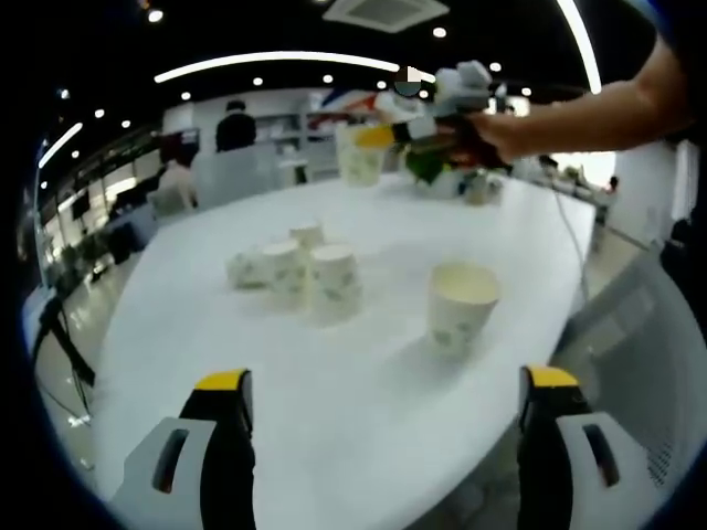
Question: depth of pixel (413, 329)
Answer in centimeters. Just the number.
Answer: 27.3

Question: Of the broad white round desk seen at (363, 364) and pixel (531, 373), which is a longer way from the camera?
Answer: broad white round desk seen at (363, 364)

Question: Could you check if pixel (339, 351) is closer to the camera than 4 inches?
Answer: No.

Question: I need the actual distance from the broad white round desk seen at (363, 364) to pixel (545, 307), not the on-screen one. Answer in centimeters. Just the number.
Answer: 28.1

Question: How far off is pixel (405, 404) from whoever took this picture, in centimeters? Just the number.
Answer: 18.9

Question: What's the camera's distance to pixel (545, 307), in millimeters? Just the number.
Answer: 294

